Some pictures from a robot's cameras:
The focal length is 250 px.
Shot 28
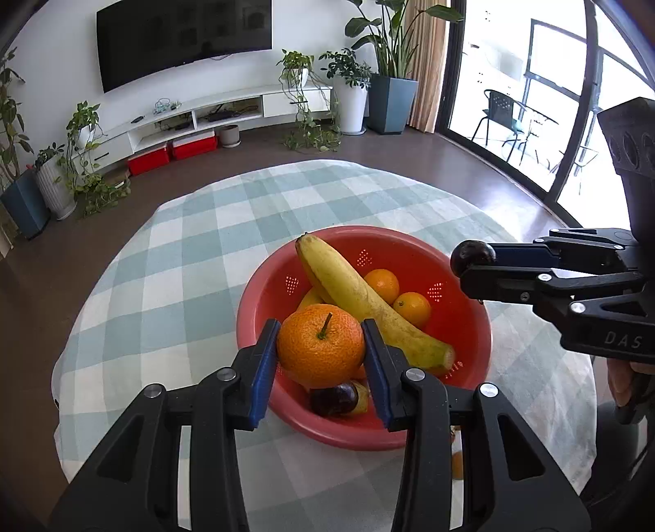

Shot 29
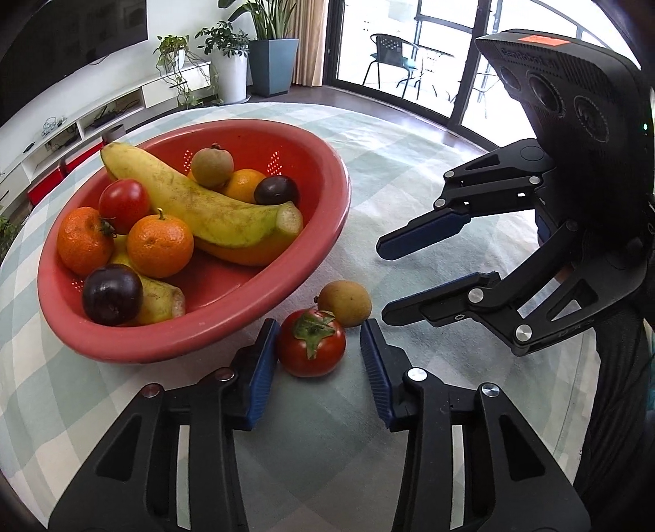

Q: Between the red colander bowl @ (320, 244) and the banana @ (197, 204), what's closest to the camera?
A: The red colander bowl.
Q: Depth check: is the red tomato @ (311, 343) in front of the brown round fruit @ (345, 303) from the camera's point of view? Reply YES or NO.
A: YES.
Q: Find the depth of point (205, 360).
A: 4.7 inches.
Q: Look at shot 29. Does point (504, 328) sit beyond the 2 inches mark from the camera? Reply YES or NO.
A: YES.
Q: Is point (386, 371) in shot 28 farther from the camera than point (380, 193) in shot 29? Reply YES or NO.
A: NO.
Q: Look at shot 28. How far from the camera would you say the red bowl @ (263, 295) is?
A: 7.8 inches.
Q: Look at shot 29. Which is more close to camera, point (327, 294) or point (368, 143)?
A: Point (327, 294).
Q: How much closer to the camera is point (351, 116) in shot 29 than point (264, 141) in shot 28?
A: 56.5 inches.
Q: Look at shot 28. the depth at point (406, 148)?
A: 70.9 inches.
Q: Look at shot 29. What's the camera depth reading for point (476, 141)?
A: 63.2 inches.
